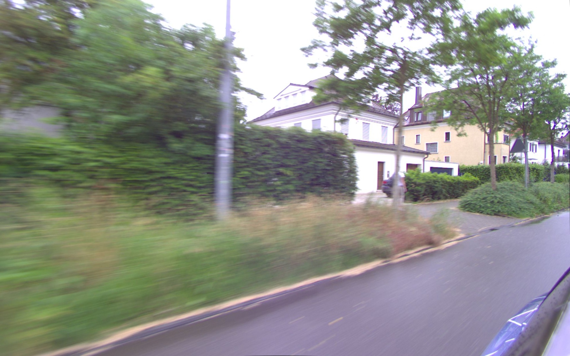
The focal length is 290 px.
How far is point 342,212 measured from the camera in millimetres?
6463

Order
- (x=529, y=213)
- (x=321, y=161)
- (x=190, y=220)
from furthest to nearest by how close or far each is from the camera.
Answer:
(x=529, y=213), (x=321, y=161), (x=190, y=220)

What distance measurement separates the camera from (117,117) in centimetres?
624

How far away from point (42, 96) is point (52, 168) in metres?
2.33

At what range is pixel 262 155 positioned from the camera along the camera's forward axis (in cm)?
857

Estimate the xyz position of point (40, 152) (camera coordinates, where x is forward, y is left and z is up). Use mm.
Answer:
(5623, 4595, 408)

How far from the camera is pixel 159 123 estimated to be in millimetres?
7369

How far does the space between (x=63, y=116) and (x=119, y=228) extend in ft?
8.63

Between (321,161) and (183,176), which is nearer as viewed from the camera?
(183,176)

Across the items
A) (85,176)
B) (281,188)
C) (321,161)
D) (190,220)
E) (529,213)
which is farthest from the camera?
(529,213)

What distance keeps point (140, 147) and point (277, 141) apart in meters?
3.78

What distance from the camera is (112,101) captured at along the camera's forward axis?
262 inches

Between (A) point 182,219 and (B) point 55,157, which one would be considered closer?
(B) point 55,157

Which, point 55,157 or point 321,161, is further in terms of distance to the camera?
point 321,161

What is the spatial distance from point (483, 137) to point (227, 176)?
36983 mm

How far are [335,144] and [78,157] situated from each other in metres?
7.79

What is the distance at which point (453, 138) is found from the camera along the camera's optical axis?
36.9m

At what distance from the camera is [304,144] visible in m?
9.35

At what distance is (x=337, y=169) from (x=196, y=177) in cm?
506

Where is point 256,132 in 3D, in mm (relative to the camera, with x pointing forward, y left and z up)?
(8623, 729, 1193)

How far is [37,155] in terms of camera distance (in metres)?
5.56

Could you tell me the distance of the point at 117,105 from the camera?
709cm

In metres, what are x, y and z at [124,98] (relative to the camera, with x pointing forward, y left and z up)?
(7.72, 4.10, 1.91)
